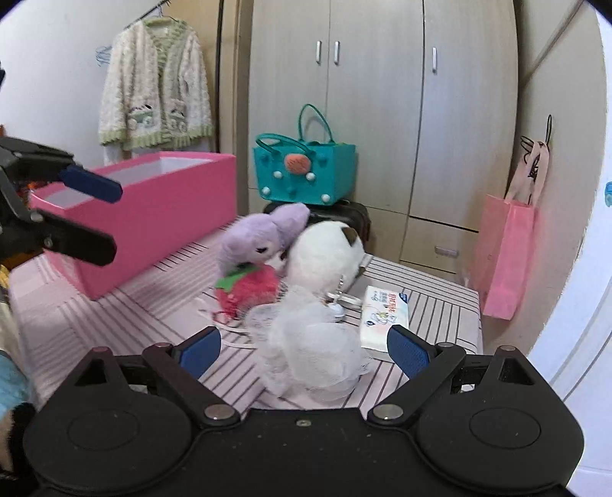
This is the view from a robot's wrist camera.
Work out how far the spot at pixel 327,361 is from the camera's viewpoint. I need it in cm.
15.2 cm
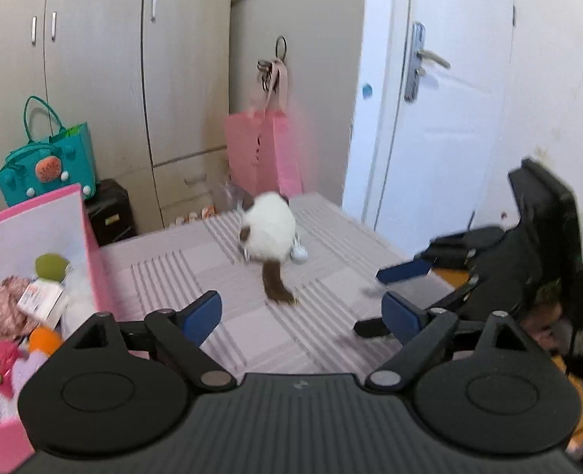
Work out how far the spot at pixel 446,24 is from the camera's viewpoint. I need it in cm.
58.4 cm
